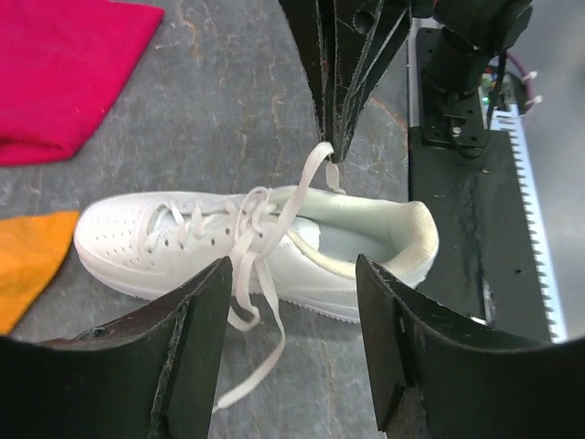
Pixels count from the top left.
Compared with the jaws, is the red cloth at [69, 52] on the left or the right?
Answer: left
Robot, how far forward along the approach axis is the shoe from your fingertips? (Unit: millimetres)
Answer: 49
Quick check: fingertips to the red cloth, along the approach axis, how far? (Unit: millimetres)
Answer: 349
